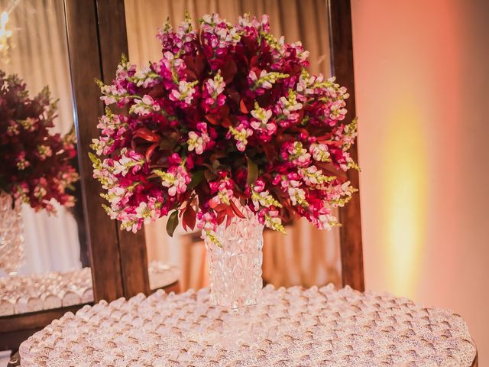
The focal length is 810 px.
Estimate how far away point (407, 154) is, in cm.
275.8
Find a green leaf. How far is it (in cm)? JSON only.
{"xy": [251, 172], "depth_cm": 188.6}
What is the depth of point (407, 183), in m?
2.776
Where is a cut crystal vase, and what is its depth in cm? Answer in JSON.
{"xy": [236, 262], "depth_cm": 208.3}
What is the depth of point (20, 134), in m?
2.448
